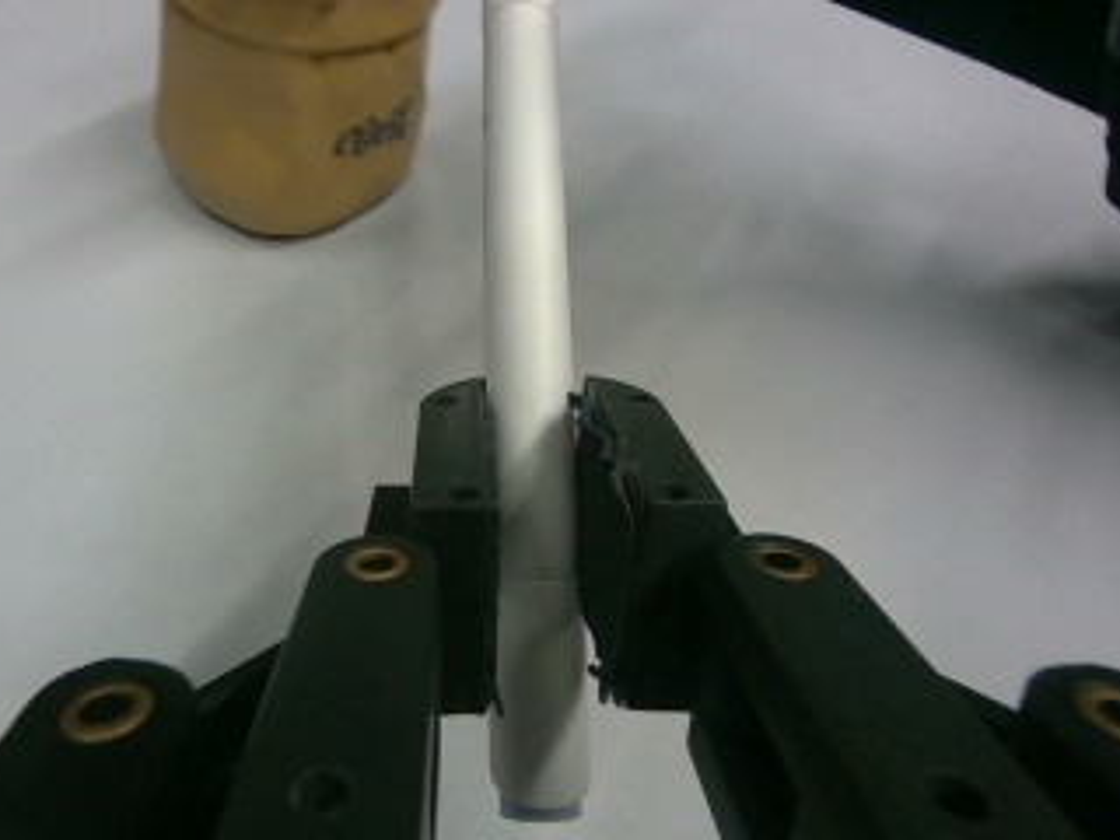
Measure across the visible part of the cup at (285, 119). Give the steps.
Real span: about 7.9 cm
Endpoints: (155, 119), (421, 119)
Span in the image = 421 - 155 = 266 px
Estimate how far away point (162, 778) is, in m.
0.052
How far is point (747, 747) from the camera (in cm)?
6.5
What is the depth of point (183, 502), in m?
0.175
